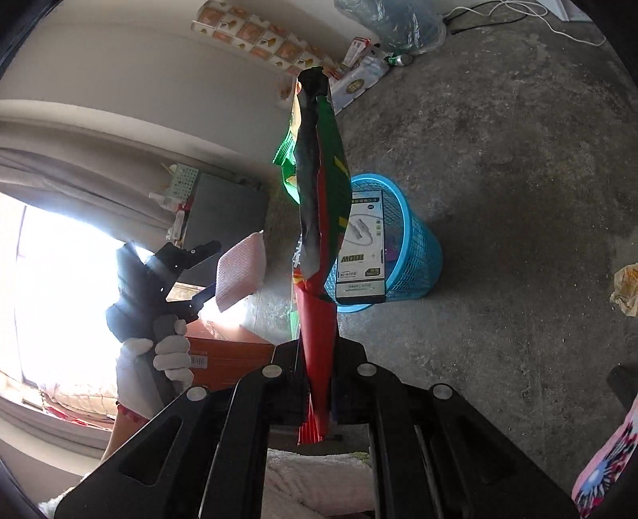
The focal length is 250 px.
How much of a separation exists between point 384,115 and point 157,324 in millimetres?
872

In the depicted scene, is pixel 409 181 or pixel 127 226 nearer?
pixel 409 181

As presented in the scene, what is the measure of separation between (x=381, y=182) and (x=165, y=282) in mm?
361

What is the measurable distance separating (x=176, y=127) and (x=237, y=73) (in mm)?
485

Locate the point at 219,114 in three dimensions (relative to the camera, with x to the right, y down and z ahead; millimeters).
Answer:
(-488, -743, 999)

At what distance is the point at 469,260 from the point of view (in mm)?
445

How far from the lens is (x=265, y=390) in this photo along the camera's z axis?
0.07 meters

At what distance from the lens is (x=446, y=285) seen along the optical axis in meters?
0.48

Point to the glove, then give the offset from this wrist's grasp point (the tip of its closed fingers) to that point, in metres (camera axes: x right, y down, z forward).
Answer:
(168, 355), offset (-0.160, 0.062, 0.084)

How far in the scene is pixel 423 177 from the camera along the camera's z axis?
57.2 centimetres

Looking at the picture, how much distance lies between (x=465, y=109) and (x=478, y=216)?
32.2cm

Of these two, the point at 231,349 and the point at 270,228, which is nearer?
the point at 231,349

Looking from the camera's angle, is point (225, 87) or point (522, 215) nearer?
point (522, 215)

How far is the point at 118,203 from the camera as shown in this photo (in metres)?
1.03

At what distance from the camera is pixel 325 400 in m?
0.08

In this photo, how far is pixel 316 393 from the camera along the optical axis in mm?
81

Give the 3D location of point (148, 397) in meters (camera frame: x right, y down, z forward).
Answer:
(-0.175, 0.139, 0.182)

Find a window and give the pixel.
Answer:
(60, 280)

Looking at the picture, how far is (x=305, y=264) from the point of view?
76 mm
